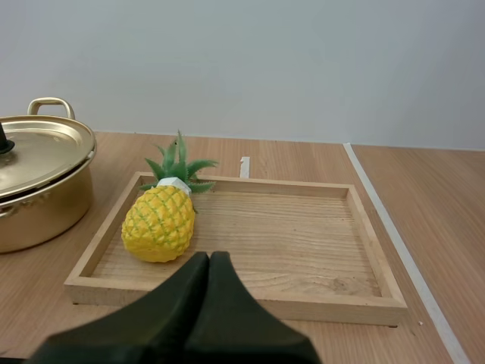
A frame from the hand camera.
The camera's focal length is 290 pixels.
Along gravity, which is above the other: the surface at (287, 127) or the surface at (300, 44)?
the surface at (300, 44)
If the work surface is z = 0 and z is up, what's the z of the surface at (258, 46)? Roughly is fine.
14 centimeters
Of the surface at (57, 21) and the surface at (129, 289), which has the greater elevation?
the surface at (57, 21)
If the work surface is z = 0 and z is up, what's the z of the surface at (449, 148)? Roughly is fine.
0 centimeters
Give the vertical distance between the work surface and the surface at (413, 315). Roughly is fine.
0 centimeters
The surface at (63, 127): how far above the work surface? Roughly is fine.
7 centimeters
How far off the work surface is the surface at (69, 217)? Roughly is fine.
2 centimeters
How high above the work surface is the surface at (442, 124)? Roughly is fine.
4 centimeters
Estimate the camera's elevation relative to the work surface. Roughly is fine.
22 centimeters
